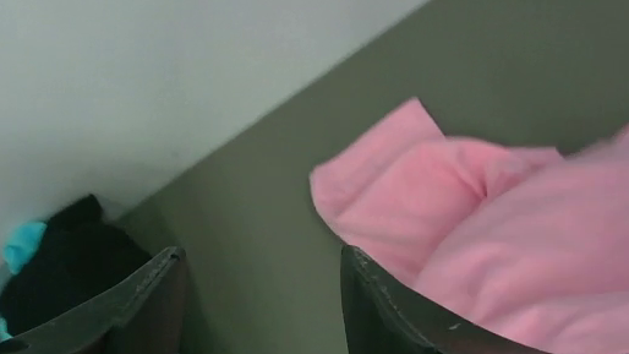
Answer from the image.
Determine the axial distance between the fingertips and the pink cloth near (523,239). Give it in cm. Just the number.
Answer: 12.0
is the gripper right of the pink cloth near (523,239)
Answer: no
